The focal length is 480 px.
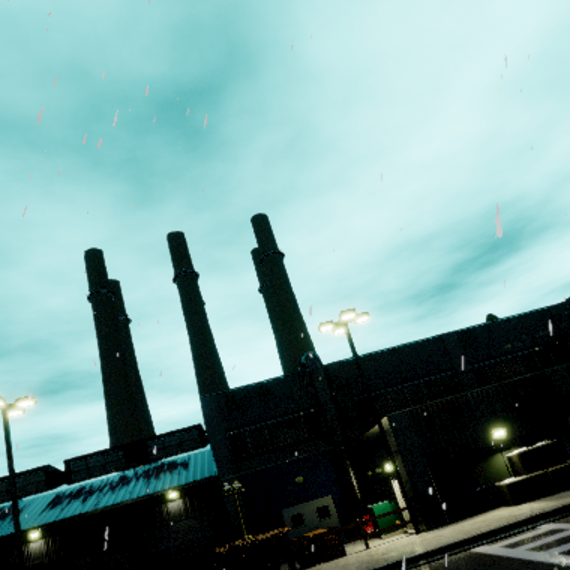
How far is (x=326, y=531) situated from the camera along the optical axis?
1873 cm

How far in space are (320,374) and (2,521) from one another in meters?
21.8

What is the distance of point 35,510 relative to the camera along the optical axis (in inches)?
1123

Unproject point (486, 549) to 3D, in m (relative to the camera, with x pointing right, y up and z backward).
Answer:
(6.00, -7.98, -13.36)

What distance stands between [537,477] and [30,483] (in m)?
34.7

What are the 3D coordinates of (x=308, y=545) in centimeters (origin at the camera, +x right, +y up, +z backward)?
(101, -1162, -1973)

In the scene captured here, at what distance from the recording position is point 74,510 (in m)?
26.8

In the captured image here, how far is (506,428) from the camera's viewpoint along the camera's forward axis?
20.8 m

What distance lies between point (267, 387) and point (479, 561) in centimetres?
1805

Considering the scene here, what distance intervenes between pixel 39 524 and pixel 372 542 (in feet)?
62.1

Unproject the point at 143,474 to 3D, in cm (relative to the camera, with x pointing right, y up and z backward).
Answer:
(-970, -1320, -3109)

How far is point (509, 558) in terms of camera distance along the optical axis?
38.0 ft

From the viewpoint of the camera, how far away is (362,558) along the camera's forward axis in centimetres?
1661

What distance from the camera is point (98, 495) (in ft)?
94.1

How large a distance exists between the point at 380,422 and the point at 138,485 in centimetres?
1731

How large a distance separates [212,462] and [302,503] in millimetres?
7223

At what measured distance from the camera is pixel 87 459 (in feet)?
118

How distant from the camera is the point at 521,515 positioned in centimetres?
1593
